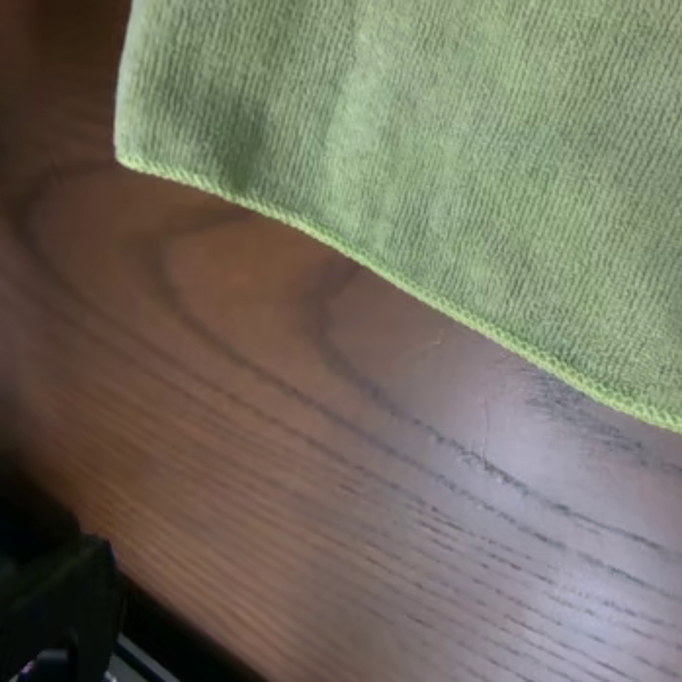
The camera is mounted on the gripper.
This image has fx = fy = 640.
> What's the remaining forward stroke to the green cloth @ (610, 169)?
A: 19.2 cm B: 9.5 cm
B
> which way to nudge the arm for the green cloth, left or right
A: right B: left
A
> Which way, up or down in the wrist camera picture, should the jaws move so they point straight at the green cloth?
A: down B: up
B
